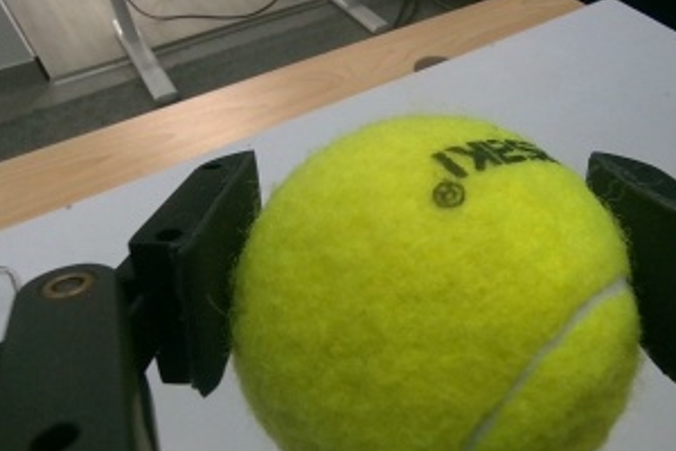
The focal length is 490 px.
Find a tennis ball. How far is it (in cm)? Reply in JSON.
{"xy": [433, 328], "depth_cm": 6.7}
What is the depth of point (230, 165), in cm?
10.2
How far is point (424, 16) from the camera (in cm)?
183.9
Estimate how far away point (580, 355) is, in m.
0.069
